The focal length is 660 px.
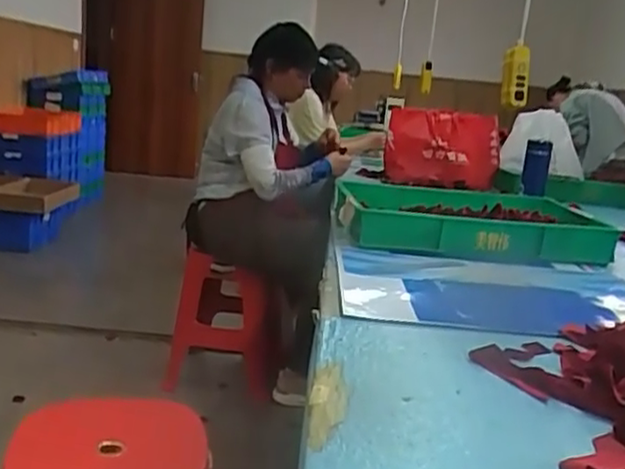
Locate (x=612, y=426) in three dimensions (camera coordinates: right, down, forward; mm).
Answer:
(300, 192, 663)

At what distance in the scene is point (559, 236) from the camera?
4.329ft

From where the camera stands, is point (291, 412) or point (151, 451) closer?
point (151, 451)

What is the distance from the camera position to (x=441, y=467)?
0.573m

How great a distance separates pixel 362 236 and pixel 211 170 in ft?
3.206

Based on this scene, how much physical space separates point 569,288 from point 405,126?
108.9 cm

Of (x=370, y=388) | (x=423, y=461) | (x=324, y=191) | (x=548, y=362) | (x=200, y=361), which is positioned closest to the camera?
(x=423, y=461)

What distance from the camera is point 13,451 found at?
0.940 metres

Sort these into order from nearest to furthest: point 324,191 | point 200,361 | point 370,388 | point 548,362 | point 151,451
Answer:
1. point 370,388
2. point 548,362
3. point 151,451
4. point 324,191
5. point 200,361

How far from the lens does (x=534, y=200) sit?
159.0 centimetres

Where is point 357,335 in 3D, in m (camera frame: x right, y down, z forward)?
(0.059, 0.131, 0.860)

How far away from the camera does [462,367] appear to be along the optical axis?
79.5 cm

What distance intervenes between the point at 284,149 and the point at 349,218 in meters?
0.905

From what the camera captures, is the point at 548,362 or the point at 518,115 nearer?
the point at 548,362

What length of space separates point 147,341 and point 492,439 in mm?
2208

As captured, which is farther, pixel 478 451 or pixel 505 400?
pixel 505 400

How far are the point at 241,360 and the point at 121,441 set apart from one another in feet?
4.323

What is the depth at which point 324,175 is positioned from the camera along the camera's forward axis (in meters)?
2.095

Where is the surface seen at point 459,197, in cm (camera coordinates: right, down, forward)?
(35.3, -9.0, 159.4)

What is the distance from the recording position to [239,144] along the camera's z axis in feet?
6.708

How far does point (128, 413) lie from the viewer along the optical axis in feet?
3.559

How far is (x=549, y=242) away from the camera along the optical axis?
4.324ft

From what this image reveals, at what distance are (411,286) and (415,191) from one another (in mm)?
569
